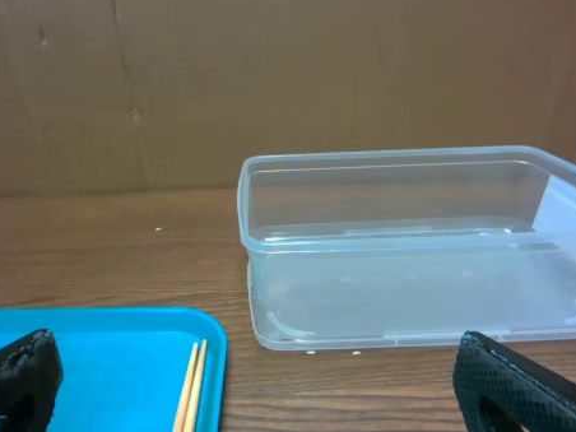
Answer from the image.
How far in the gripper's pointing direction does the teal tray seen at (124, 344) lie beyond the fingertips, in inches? Something like 7.6 in.
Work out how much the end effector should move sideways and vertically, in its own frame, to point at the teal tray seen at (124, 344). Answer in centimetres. The gripper should go 11.1 cm to the left and 18.2 cm down.
